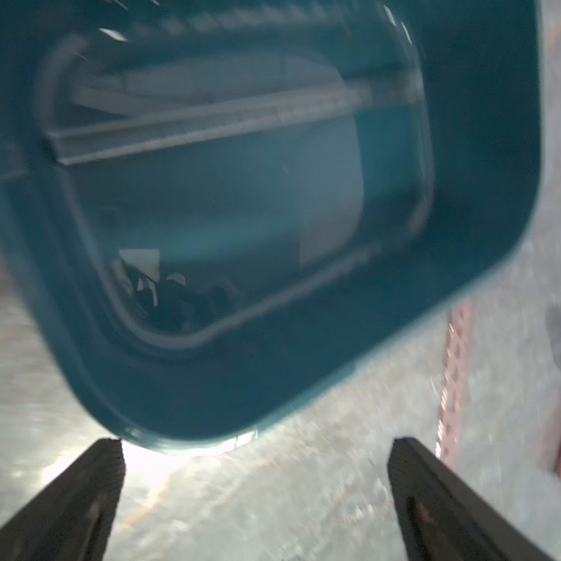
Prompt: Hey, is the hand aimed at the dark teal storage box seen at (x=251, y=178) to within about 30 millimetres?
Response: no

Prompt: Along the direction of approach, how far does the dark teal storage box seen at (x=251, y=178) lie ahead of the tips? No need to be exact. Don't use digits.
Response: one hundred eight millimetres

